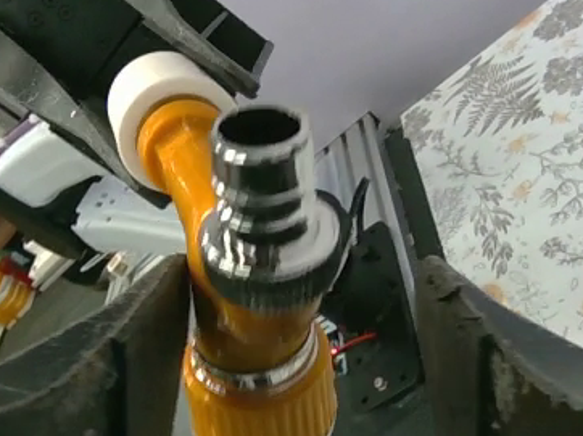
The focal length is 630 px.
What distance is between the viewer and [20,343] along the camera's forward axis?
162.86 inches

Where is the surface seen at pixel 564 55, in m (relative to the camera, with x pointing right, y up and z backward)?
(0.261, 0.155, -0.586)

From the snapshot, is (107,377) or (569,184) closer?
(107,377)

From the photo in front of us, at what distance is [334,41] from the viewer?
747 mm

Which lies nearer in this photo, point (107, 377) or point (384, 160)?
point (107, 377)

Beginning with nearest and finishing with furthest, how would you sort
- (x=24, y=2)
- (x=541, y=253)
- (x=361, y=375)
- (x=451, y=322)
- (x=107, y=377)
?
1. (x=107, y=377)
2. (x=451, y=322)
3. (x=24, y=2)
4. (x=541, y=253)
5. (x=361, y=375)

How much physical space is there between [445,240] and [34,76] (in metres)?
0.413

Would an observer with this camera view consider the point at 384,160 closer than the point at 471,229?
No

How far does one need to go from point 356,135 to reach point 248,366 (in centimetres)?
67.8

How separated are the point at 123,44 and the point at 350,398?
374 millimetres

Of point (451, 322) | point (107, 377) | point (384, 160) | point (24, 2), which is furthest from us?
point (384, 160)

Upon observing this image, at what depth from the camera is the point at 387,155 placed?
2.416ft

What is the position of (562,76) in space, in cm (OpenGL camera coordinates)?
(25.2, 13.1, -57.1)

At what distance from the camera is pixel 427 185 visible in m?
0.629

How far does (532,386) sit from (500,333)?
2.1cm

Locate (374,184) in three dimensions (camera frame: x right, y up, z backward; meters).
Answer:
(0.093, 0.038, -0.701)

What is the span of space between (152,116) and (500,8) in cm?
65.7

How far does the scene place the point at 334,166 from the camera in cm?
79.2

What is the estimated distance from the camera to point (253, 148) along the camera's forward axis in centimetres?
9.0

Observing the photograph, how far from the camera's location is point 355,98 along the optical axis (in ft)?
2.616

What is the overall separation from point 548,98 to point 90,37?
0.449 m

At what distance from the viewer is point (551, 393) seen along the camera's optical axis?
7.2 centimetres

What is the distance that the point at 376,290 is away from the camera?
55.4 centimetres
